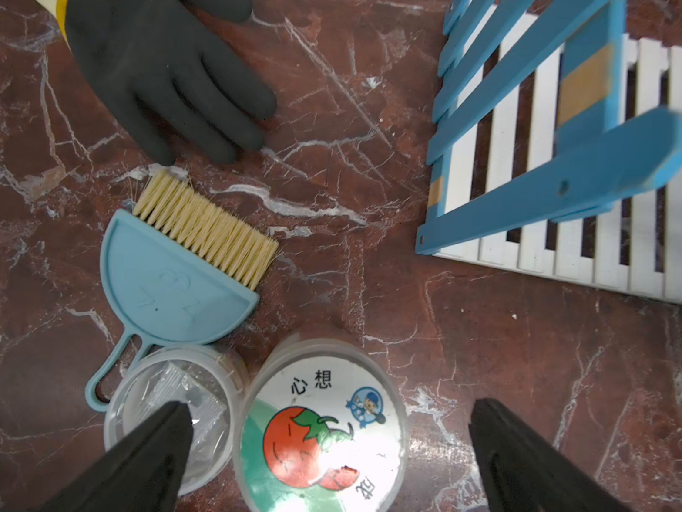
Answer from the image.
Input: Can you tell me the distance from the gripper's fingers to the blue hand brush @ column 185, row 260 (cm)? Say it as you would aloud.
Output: seventeen centimetres
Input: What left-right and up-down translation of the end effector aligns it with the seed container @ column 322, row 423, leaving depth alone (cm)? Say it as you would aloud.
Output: left zero centimetres; down four centimetres
